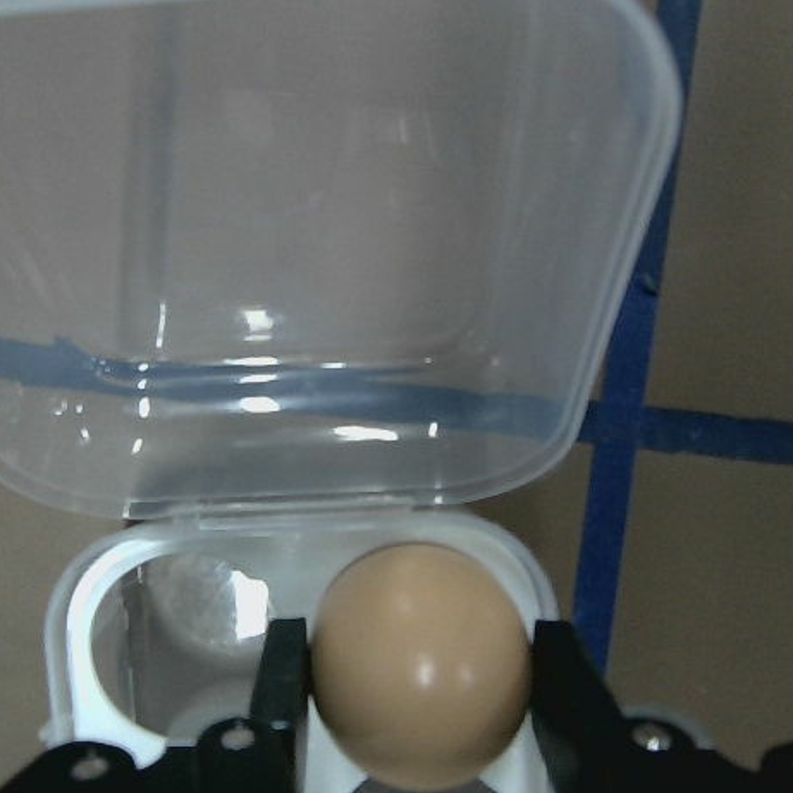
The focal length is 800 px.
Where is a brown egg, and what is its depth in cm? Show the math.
Pixel: (418, 651)
Endpoints: (313, 667), (530, 667)
Span in pixels = 530 - 313 = 217 px
Actual span ≈ 3.8 cm
Depth = focal length × actual span / span in pixels = 800 × 3.8 / 217 = 14.0 cm
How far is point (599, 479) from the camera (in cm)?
18.8
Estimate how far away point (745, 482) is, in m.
0.19
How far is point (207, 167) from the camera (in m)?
0.18
